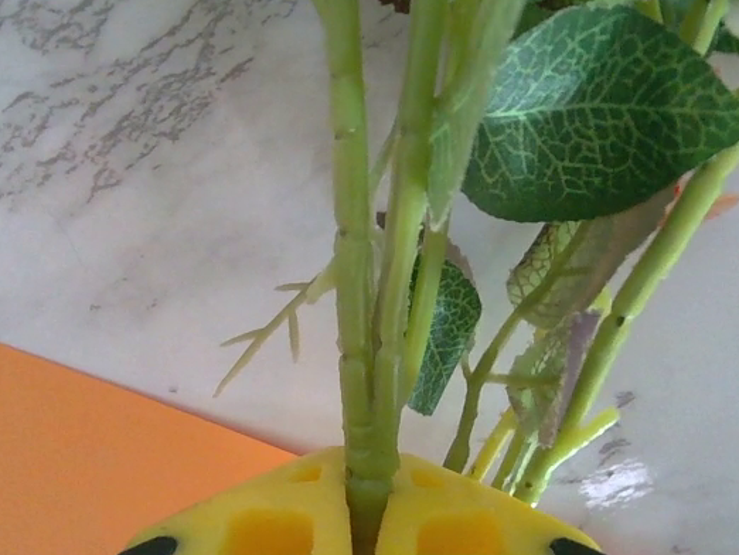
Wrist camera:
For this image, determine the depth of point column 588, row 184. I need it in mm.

around 75 millimeters

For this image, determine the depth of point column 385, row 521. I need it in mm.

around 68 millimeters

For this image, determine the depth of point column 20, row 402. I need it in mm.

around 113 millimeters

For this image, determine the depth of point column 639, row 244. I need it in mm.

around 85 millimeters

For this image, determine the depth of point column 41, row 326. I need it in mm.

around 110 millimeters

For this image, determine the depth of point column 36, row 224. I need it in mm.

around 105 millimeters

